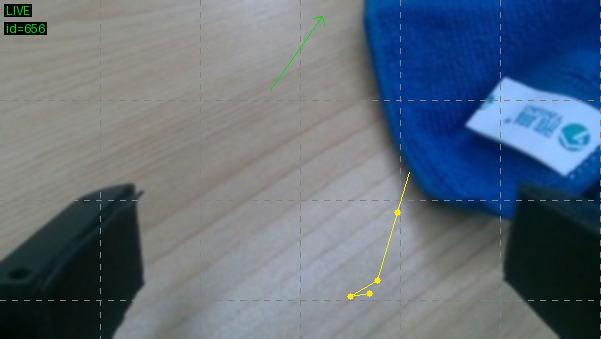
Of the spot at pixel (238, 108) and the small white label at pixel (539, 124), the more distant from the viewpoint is the spot at pixel (238, 108).
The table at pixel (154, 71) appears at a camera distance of 16.4 centimeters.
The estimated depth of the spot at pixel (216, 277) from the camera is 12.3 centimeters.
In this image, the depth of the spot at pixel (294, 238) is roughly 13.2 centimeters.
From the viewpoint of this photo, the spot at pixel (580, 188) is 12.9 centimeters away.
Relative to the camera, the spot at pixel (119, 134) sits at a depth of 14.7 centimeters.
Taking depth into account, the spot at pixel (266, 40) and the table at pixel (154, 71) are 4.6 centimeters apart.
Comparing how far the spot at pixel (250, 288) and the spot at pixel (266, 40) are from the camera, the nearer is the spot at pixel (250, 288).
